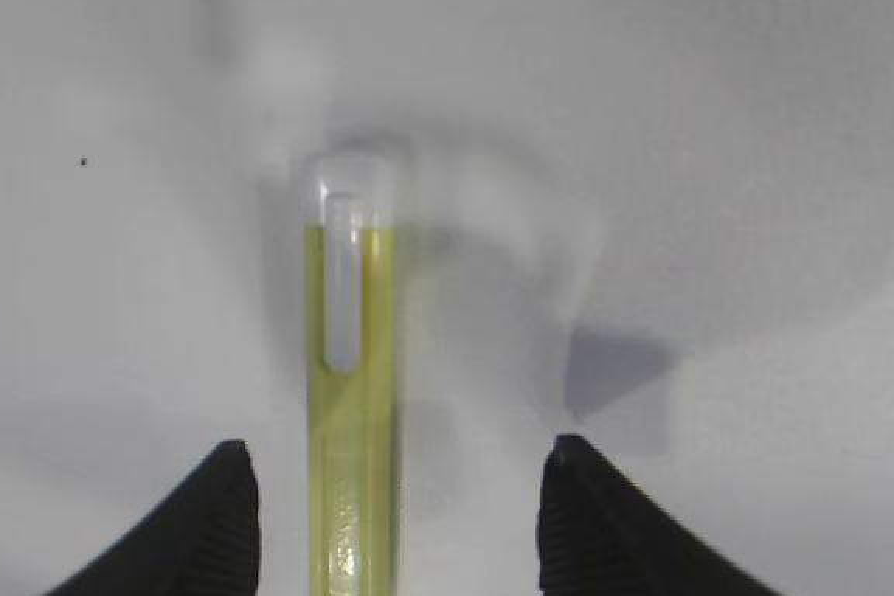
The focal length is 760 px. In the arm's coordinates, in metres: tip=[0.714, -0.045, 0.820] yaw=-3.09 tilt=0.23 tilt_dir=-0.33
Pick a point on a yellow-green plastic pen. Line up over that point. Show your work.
Yellow-green plastic pen: pixel (353, 467)
Spot straight below the gripper: (417, 392)
Error right in the image ≈ -0.011 m
Error up in the image ≈ -0.014 m
Image right, in the arm's axes = (cos(yaw), sin(yaw)) = (cos(-3.09), sin(-3.09)) = (-0.999, -0.052)
Image up, in the arm's axes = (-sin(yaw), cos(yaw)) = (0.052, -0.999)
Move = error right · image right + error up · image up = -0.011 · (-0.999, -0.052) + (-0.014) · (0.052, -0.999) = (0.010, 0.015) m
Target = tip + move = (0.714, -0.045) + (0.010, 0.015) = (0.724, -0.030) m
Length of the move = √(0.010² + 0.015²) = 0.018 m
Lined up before the move (within 0.02 m)? 0.018 < 0.02, so yes
